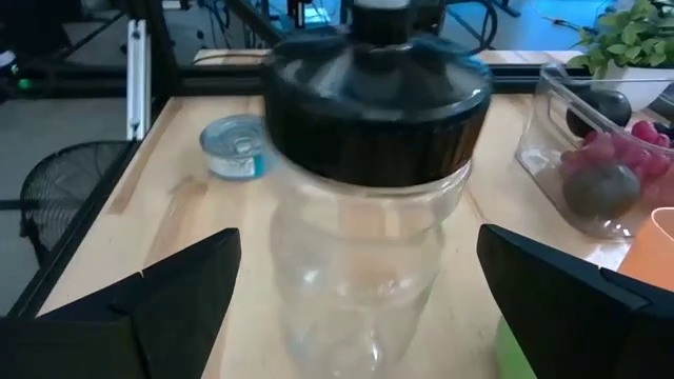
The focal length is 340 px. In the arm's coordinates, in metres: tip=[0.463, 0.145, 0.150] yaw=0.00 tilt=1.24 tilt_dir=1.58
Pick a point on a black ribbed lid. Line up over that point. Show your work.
Black ribbed lid: pixel (375, 108)
Where the gripper would land: (368, 245)
Gap right in the image ≈ 0.000 m
Gap up in the image ≈ 0.000 m
Image right, in the arm's axes = (cos(yaw), sin(yaw)) = (cos(0.00), sin(0.00)) = (1.000, 0.000)
Image up, in the arm's axes = (-sin(yaw), cos(yaw)) = (0.000, 1.000)
Move = gap right · image right + gap up · image up = 0.000 · (1.000, 0.000) + 0.000 · (0.000, 1.000) = (0.000, 0.000) m
New position = tip + move = (0.463, 0.145) + (0.000, 0.000) = (0.463, 0.145) m
Length of the move = √(0.000² + 0.000²) = 0.000 m
Lined up before moving (within 0.02 m)? 0.000 < 0.02, so yes
